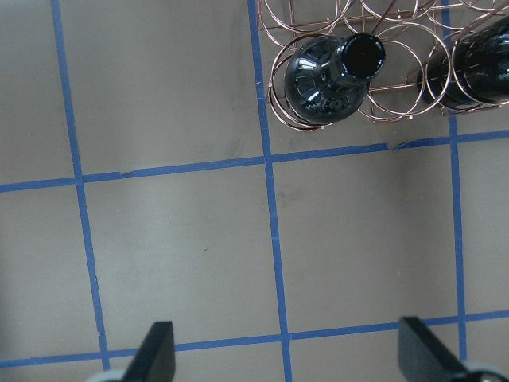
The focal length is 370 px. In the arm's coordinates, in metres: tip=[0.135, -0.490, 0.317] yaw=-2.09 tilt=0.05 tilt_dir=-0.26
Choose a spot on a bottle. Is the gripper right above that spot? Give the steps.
Bottle: at (331, 71)
Going straight down, the gripper lands at: (269, 224)
Gap right in the image: about 0.040 m
Gap up in the image: about 0.136 m
Image right, in the arm's axes = (cos(yaw), sin(yaw)) = (cos(-2.09), sin(-2.09)) = (-0.496, -0.868)
Image up, in the arm's axes = (-sin(yaw), cos(yaw)) = (0.868, -0.496)
Move = gap right * image right + gap up * image up = 0.040 * (-0.496, -0.868) + 0.136 * (0.868, -0.496) = (0.098, -0.102) m
Goal = tip + move = (0.135, -0.490) + (0.098, -0.102) = (0.233, -0.592) m
Length of the move = sqrt(0.098^2 + (-0.102)^2) = 0.141 m
Lined up (within 0.02 m)? 0.141 >= 0.02, so no
